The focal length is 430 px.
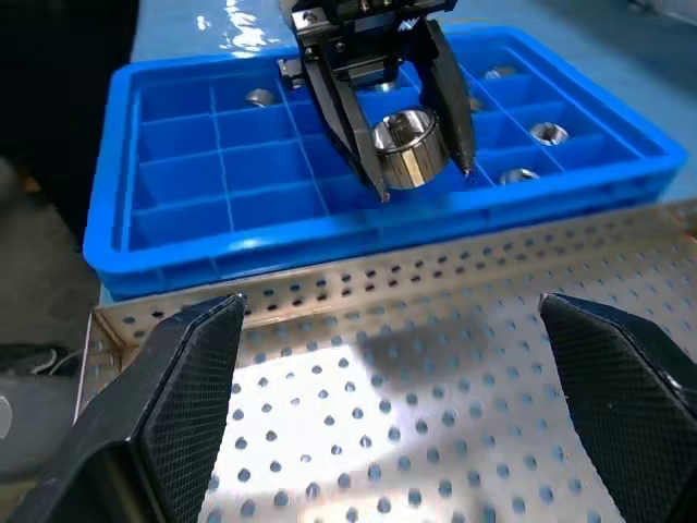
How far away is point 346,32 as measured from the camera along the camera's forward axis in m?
0.209

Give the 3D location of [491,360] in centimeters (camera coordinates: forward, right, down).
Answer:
(23.8, 8.3, 5.6)

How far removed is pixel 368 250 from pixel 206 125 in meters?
0.179

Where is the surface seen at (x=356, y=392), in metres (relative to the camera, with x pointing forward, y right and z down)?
(0.225, 0.007, 0.070)

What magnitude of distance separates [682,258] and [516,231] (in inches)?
5.15

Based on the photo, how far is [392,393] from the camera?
225mm

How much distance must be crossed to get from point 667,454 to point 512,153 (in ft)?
0.906

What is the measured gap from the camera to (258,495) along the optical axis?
0.628 ft

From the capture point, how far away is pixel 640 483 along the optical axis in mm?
67

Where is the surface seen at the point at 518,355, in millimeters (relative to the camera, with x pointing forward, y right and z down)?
(239, 99, 54)

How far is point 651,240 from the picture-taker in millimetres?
298

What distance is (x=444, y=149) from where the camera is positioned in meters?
0.212

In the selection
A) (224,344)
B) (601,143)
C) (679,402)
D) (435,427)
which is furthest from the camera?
(601,143)

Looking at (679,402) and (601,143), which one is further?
(601,143)

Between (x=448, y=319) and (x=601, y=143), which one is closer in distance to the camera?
(x=448, y=319)

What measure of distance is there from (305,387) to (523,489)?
11.5cm

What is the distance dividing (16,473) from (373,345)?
1.025 feet

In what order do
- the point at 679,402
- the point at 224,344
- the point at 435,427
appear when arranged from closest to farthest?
the point at 679,402 → the point at 224,344 → the point at 435,427

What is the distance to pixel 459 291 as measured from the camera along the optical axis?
0.270m

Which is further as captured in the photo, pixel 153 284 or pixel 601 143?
pixel 601 143

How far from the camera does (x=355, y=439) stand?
209 mm

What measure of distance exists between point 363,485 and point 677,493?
15.7 centimetres

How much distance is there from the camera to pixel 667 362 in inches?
2.62
